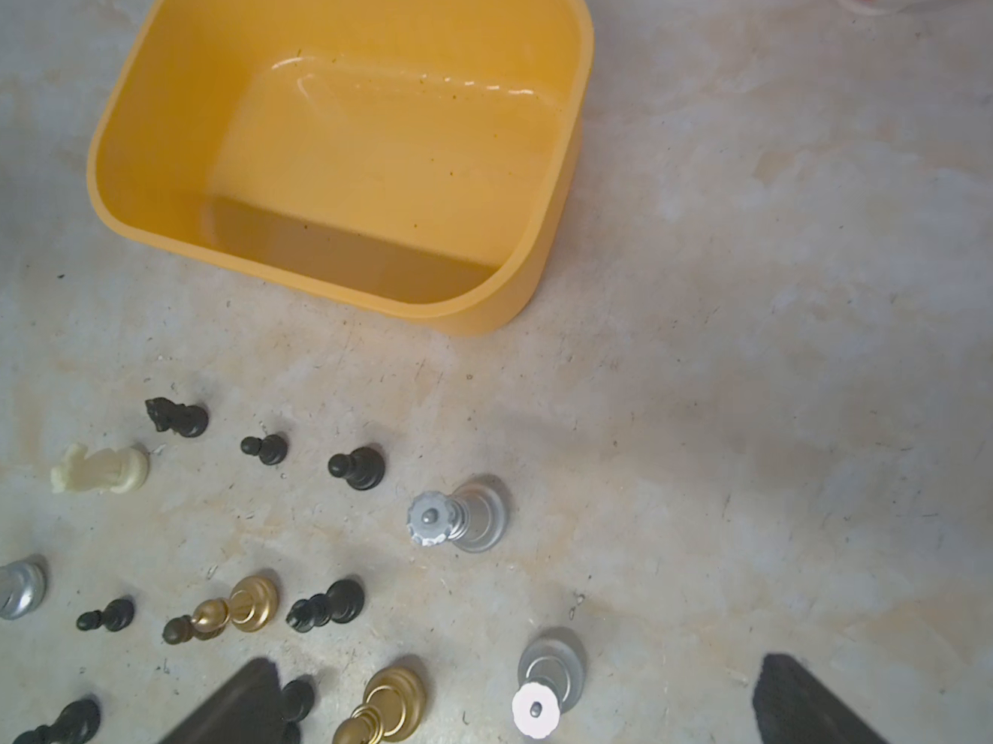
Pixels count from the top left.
### If a plate must go to the right of both the gold pawn at pixel [387, 718] and the small black pawn at pixel [71, 730] in the image, which one must it go beside, the small black pawn at pixel [71, 730] or the gold pawn at pixel [387, 718]?
the gold pawn

### Sweeping your eyes across this photo in one direction, from which side, left or right, should you start so that the small black pawn at pixel [71, 730] is seen before the gold pawn at pixel [387, 718]?
left

### To make the centring error on the yellow box at pixel [336, 139] worse, should the camera be rotated right or left?
right

